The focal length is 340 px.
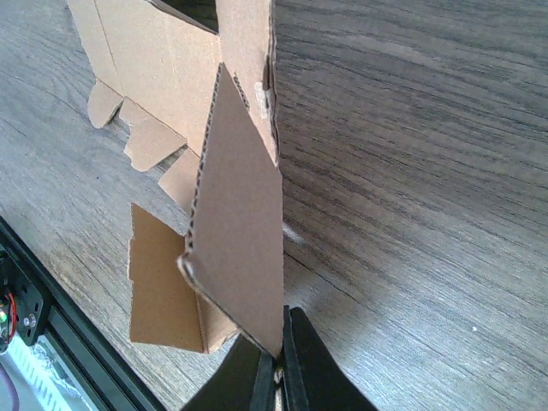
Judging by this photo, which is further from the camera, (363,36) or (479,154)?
(363,36)

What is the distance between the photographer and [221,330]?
215mm

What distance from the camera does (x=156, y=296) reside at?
210 millimetres

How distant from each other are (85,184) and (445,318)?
350 millimetres

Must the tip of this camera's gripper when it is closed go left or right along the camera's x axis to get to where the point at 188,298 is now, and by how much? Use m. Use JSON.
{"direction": "left", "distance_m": 0.059}

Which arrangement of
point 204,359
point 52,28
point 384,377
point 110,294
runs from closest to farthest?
1. point 384,377
2. point 204,359
3. point 110,294
4. point 52,28

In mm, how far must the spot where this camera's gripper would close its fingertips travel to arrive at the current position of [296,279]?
129

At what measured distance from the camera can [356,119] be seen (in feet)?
0.676

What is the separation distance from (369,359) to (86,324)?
0.293 meters

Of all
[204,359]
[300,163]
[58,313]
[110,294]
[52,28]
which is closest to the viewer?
[300,163]

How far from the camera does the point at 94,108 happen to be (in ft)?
1.129

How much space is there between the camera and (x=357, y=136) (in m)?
0.205

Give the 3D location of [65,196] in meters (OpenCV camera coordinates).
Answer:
(-0.232, -0.010, 0.371)

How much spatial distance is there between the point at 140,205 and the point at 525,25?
0.976 feet

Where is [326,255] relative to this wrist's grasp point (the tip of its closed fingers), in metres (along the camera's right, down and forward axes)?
(0.033, -0.002, 0.118)

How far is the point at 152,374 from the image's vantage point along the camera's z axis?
11.52 inches

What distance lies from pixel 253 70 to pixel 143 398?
310 millimetres

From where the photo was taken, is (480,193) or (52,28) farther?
(52,28)

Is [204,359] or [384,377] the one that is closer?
[384,377]

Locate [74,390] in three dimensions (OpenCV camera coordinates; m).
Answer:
(-0.208, 0.194, 0.348)

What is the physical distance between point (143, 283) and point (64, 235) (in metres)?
0.224

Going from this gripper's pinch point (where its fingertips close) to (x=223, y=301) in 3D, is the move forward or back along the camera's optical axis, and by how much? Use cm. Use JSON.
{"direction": "back", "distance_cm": 3.7}

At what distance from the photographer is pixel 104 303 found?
0.331m

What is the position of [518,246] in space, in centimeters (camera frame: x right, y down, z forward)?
(12.1, 2.0, 16.3)

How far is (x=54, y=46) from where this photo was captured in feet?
1.290

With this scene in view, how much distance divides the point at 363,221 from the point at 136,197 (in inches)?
8.31

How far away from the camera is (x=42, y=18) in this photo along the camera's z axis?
1.344 ft
